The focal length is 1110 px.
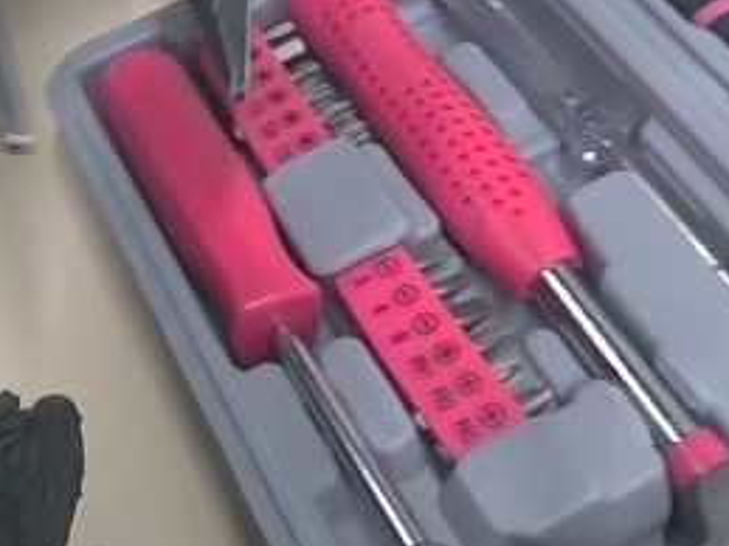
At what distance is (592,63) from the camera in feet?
0.792

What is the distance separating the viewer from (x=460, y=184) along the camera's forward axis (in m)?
0.227

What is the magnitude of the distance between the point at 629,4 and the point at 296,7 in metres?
0.076

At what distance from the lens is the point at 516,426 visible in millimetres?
194

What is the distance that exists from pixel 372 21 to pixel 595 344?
0.098 metres

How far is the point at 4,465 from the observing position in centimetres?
8.4

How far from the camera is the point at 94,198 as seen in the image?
0.852ft

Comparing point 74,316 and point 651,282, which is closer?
point 651,282

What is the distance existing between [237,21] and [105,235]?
6.3 cm

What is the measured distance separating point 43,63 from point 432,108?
10.1 cm

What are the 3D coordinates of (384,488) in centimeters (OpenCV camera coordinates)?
(0.3, 3.8, 19.2)

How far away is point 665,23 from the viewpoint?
0.243 m

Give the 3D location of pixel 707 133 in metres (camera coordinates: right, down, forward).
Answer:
(0.068, -0.027, 0.221)

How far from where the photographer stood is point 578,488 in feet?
0.607

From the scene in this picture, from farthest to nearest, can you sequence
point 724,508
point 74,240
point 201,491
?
1. point 74,240
2. point 201,491
3. point 724,508

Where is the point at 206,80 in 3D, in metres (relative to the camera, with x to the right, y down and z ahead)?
(-0.036, -0.044, 0.258)

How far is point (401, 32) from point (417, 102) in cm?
2.4

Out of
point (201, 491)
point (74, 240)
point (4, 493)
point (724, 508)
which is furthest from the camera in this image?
point (74, 240)

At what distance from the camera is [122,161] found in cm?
25.0

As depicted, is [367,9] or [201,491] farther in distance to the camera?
[367,9]

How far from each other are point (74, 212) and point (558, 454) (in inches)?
5.10

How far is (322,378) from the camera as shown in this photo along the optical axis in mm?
207

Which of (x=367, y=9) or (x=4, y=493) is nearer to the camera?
(x=4, y=493)
